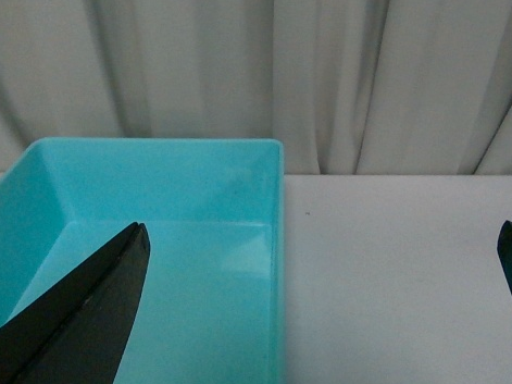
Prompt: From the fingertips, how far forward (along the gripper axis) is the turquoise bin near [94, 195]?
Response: About 28.2 centimetres, forward only.

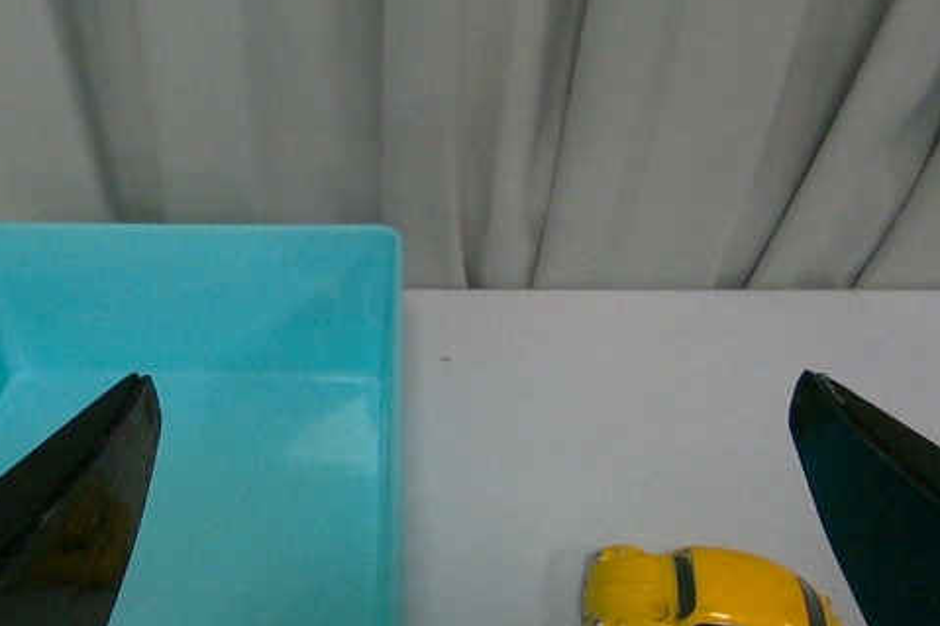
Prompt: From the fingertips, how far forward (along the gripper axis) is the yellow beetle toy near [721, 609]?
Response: About 10.8 centimetres, forward only.

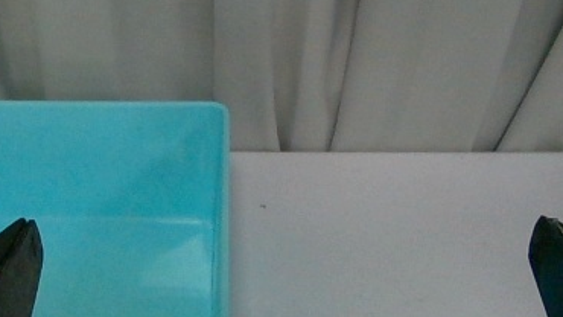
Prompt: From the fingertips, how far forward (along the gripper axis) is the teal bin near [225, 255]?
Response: About 14.5 centimetres, forward only.

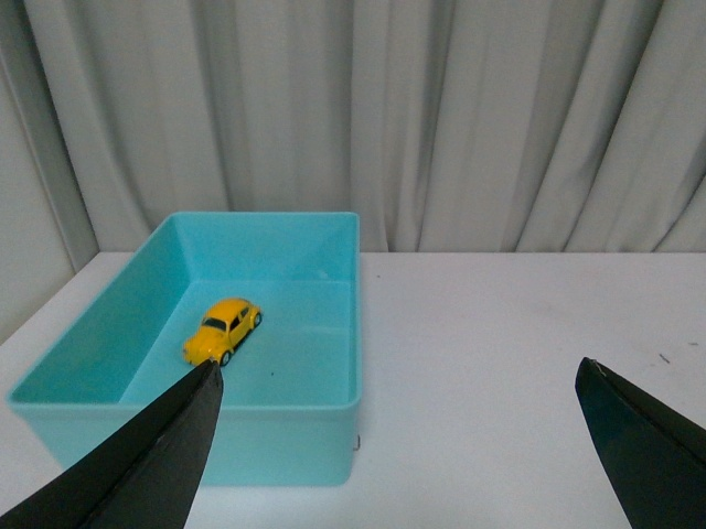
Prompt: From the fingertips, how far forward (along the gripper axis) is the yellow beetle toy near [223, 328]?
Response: About 28.3 centimetres, forward only.

